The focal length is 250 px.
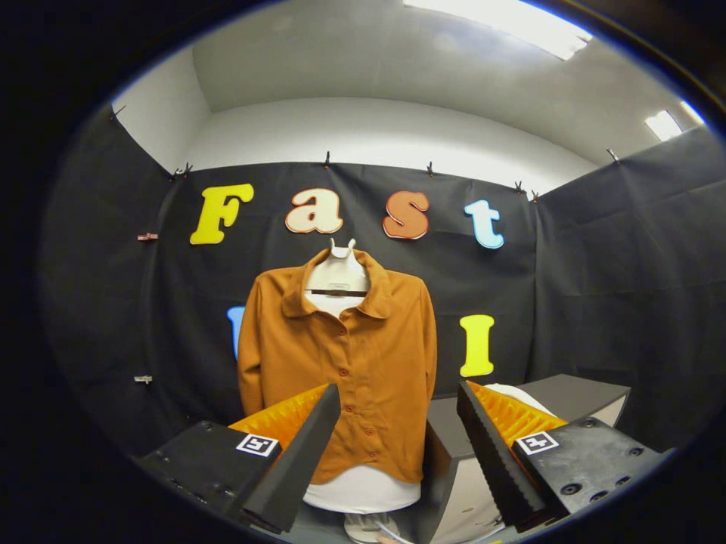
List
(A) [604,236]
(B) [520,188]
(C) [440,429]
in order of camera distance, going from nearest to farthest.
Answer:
(C) [440,429]
(A) [604,236]
(B) [520,188]

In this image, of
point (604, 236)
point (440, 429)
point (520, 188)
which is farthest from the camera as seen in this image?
point (520, 188)

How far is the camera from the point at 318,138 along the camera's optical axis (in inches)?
60.59

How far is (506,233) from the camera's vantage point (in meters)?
1.114

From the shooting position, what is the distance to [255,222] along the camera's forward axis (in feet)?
3.147

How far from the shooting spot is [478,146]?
1.675 meters

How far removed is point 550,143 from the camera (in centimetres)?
192.5

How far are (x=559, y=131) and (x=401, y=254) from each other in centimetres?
283.5

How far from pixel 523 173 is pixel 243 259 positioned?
2191mm

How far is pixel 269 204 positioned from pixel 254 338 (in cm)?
72.6

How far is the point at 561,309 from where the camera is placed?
0.924 meters

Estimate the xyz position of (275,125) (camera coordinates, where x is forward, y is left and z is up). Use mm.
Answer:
(1552, 752, 1336)

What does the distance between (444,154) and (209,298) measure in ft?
5.940

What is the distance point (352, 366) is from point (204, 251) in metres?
0.849

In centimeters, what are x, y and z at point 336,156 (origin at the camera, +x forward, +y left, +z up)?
(113.6, 15.3, 67.2)

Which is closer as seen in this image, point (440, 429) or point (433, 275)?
point (440, 429)

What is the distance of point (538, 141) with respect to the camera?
1877mm

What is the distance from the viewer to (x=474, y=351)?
38.09 inches

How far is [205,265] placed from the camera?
0.888 metres

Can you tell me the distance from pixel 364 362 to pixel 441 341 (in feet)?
1.936

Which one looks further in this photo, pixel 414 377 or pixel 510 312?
pixel 510 312

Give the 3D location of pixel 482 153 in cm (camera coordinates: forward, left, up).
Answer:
(165.5, -94.1, 115.0)
